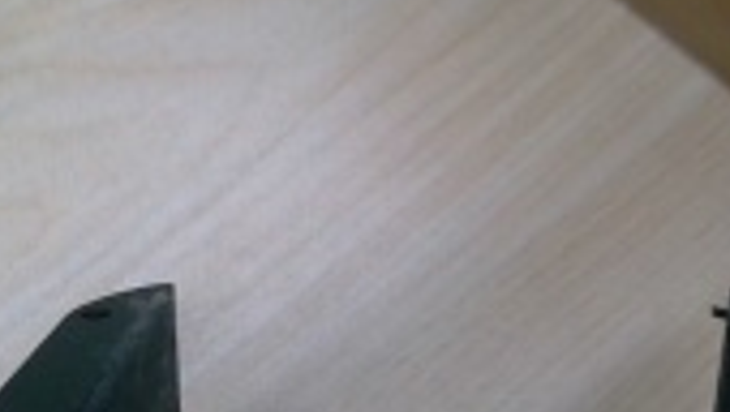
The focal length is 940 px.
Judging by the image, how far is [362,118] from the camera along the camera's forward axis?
139 millimetres

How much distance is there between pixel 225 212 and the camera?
5.08 inches

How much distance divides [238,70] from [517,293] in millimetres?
54

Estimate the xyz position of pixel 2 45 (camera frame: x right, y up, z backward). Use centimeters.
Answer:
(-5.5, 2.4, -14.5)

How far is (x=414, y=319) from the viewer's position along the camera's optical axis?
0.12 metres

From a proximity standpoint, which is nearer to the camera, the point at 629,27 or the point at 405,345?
the point at 405,345

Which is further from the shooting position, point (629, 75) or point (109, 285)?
point (629, 75)

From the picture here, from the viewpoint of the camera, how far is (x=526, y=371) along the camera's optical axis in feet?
0.39

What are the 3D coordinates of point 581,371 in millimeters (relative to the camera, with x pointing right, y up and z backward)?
(28, -21, -118)

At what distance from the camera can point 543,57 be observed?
147 mm

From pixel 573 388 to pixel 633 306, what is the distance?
15mm

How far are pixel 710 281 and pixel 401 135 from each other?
0.05 metres

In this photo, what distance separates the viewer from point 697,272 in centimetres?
12.7

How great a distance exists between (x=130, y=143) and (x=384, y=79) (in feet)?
0.13

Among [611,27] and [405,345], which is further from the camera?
[611,27]

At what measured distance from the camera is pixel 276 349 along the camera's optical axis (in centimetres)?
11.8

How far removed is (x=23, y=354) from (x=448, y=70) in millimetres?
74

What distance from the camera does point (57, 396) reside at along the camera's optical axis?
0.07m

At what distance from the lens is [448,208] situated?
0.430ft

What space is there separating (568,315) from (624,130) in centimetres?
3.3

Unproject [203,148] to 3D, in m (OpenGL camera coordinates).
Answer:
(-0.023, 0.008, -0.135)
